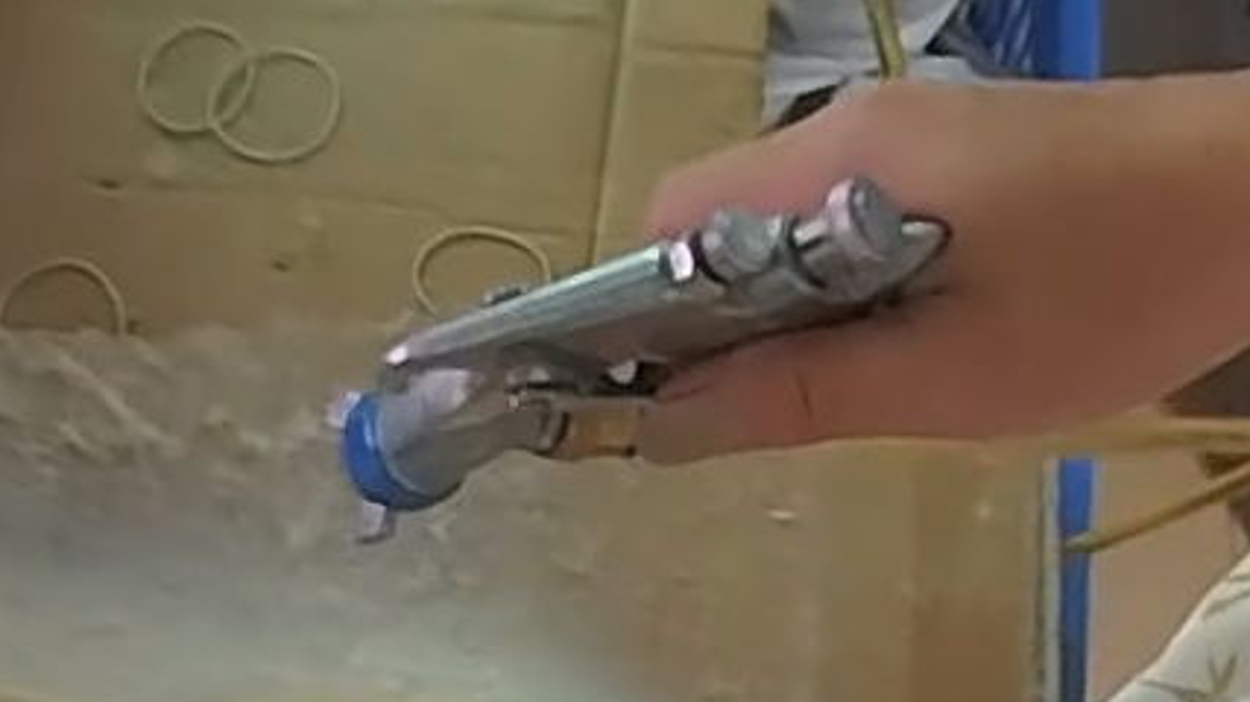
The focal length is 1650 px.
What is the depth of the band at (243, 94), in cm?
65.2
